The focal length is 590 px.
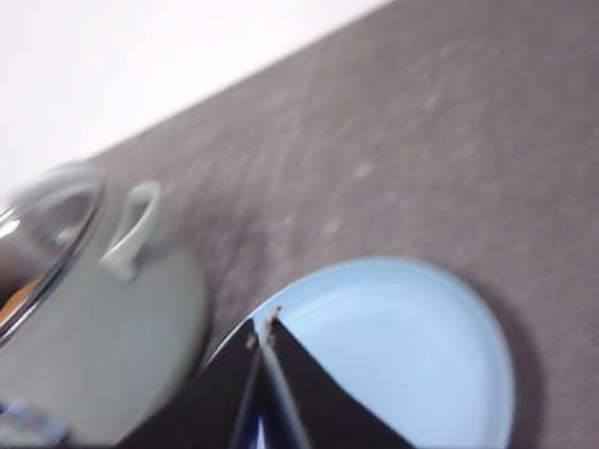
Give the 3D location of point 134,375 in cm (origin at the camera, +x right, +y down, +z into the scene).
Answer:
(-10.3, 9.5, 36.8)

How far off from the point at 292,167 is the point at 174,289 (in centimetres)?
20.6

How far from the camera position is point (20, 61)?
2.784 ft

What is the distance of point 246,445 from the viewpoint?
0.104 metres

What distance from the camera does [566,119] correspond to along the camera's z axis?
40.8 cm

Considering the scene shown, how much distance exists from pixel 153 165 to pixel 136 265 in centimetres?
42.1

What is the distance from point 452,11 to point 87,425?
511 mm

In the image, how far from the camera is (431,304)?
345 millimetres

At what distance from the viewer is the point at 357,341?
36.2 centimetres

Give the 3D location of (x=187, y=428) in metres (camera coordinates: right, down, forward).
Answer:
(-0.016, 0.029, 0.083)

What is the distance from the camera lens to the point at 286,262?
468mm

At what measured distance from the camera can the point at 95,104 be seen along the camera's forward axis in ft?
2.940

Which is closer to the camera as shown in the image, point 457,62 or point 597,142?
point 597,142

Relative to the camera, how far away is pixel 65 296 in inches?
13.38

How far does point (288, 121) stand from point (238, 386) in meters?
0.563

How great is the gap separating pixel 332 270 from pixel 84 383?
167 millimetres

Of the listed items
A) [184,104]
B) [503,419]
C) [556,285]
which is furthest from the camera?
[184,104]

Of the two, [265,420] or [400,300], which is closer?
[265,420]

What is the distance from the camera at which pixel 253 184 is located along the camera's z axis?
0.588 m

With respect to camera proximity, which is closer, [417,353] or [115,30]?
[417,353]

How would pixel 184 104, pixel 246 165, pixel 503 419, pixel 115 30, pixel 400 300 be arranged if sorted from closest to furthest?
pixel 503 419
pixel 400 300
pixel 246 165
pixel 115 30
pixel 184 104

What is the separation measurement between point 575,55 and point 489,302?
0.726 ft

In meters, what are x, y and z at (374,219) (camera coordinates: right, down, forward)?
(0.056, -0.004, 0.446)
